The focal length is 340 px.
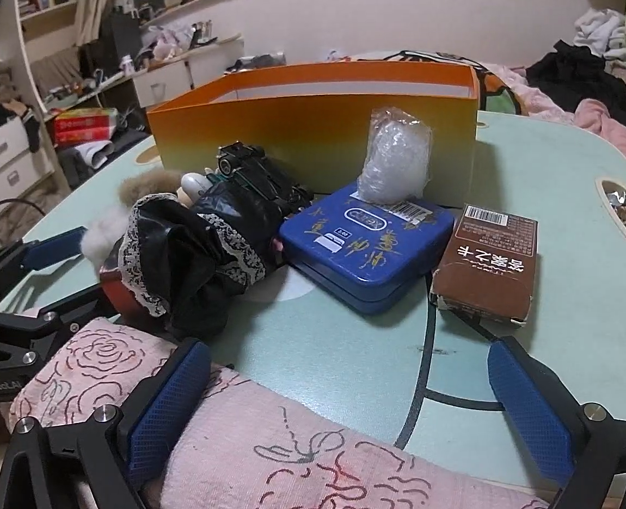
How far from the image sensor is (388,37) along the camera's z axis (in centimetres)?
122.3

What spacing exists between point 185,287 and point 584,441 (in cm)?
12.9

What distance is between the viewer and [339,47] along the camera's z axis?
4.160 ft

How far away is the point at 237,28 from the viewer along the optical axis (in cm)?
122.3

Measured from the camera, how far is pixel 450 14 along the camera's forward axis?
1057mm

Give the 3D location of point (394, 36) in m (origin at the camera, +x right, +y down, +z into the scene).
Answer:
(0.333, -0.944, 1.215)

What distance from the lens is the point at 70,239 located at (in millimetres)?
191

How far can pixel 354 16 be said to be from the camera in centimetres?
117.6

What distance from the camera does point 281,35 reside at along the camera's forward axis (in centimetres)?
124.3

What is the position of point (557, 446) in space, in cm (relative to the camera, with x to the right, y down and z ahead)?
(5.5, 4.7, 5.5)

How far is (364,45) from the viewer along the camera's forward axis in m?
1.257

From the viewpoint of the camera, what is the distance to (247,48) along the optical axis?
127.9cm

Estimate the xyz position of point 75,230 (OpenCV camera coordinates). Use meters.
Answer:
(-0.170, -0.014, 0.197)

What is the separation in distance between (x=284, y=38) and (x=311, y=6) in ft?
0.600
